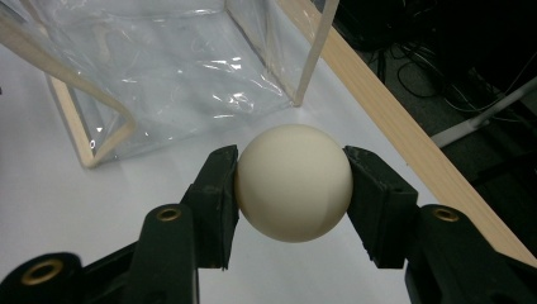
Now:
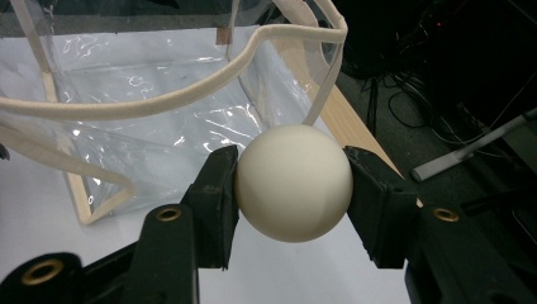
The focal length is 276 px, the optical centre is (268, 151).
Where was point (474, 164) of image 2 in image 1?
[490, 131]
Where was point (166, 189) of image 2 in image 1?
[169, 135]
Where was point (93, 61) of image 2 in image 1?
[87, 14]
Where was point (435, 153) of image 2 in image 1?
[448, 123]
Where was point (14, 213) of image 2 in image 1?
[15, 157]
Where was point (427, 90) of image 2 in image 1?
[437, 59]
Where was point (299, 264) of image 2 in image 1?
hidden
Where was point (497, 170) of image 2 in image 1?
[514, 137]
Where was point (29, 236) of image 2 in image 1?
[32, 179]
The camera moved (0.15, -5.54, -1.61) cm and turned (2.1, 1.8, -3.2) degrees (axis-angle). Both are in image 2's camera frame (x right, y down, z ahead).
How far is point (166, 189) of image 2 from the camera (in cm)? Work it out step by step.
In image 1: (169, 135)
Lens distortion: small
Without the rotation = (169, 135) rotated by (-2.1, -1.8, 3.2) degrees = (160, 139)
Disparity in y = 139 − 189 = -50 px
Pixels from centre = 139 − 151 = -12 px
Depth = (focal length × move down − pixels from centre × move ahead) / disparity = (276 × (-5.54) − (-12) × (-1.61)) / (-50) = (-1529.04 − 19.32) / (-50) = -1548.36 / (-50) = 31.0 cm
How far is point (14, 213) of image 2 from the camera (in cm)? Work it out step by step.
In image 1: (15, 157)
Lens distortion: small
Without the rotation = (15, 157) rotated by (-2.1, -1.8, 3.2) degrees = (-2, 153)
Disparity in y = 153 − 213 = -60 px
Pixels from centre = 153 − 151 = 2 px
Depth = (focal length × move down − pixels from centre × move ahead) / disparity = (276 × (-5.54) − 2 × (-1.61)) / (-60) = (-1529.04 − (-3.22)) / (-60) = -1525.82 / (-60) = 25.4 cm
